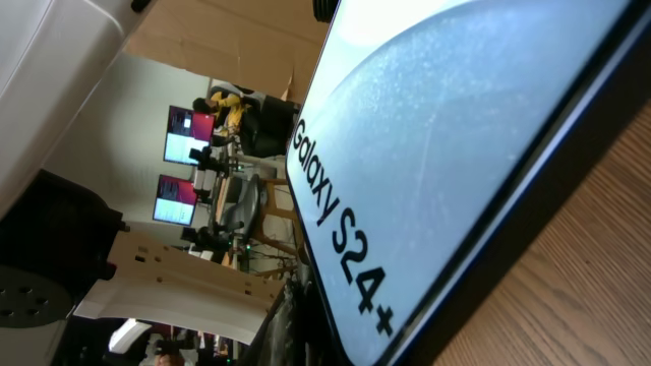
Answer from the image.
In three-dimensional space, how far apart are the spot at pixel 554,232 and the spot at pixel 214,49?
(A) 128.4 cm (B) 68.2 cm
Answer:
(B)
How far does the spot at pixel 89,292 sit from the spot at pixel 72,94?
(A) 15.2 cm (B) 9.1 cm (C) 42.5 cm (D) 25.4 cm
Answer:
(A)
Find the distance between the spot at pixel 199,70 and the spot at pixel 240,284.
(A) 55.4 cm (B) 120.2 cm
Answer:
(A)
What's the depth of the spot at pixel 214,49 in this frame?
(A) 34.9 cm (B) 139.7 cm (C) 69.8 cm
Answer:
(C)
